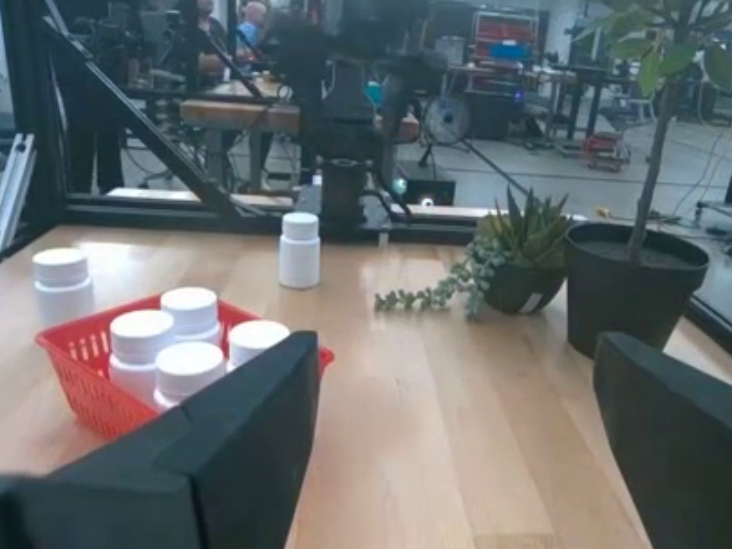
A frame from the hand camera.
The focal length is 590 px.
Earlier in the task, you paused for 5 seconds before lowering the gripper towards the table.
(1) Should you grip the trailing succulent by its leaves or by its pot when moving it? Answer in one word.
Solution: Pot
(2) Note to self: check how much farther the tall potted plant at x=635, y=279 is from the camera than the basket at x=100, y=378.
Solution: 11.4 cm.
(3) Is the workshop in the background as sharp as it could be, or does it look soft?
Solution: It looks soft and slightly blurry
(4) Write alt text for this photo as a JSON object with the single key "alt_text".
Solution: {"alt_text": "White bottles in and around a red basket on a wooden table, with potted plants to the right and a workshop behind."}
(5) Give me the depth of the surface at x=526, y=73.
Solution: 431.0 cm.
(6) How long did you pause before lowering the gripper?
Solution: 5 seconds
